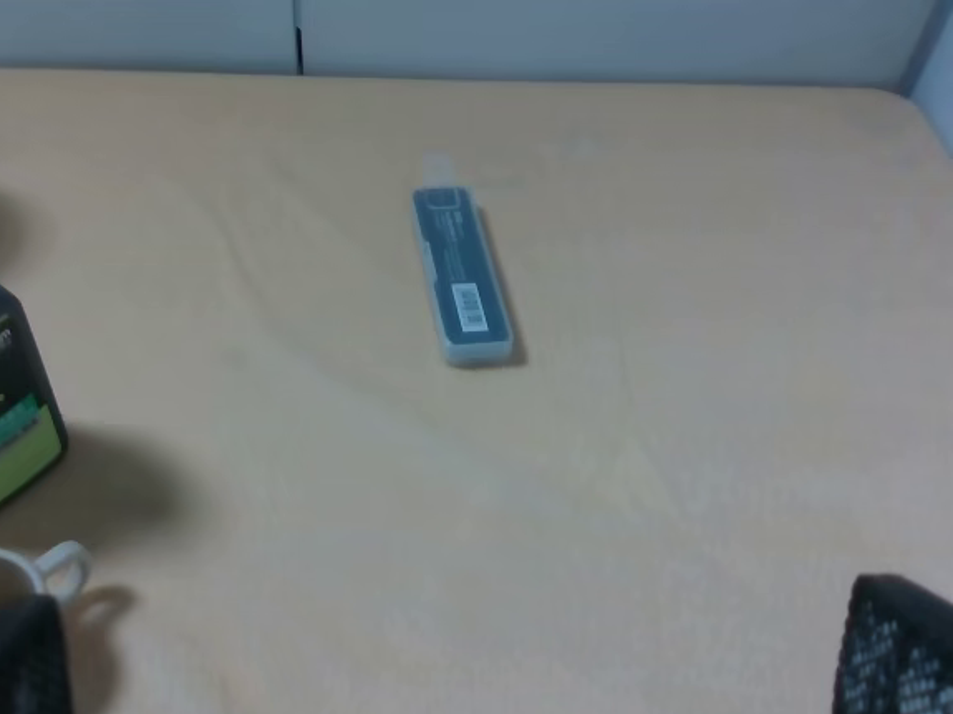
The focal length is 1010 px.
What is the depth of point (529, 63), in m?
0.670
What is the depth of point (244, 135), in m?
0.611
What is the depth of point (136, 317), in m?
0.509
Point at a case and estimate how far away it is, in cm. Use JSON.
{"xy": [461, 274], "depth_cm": 52.1}
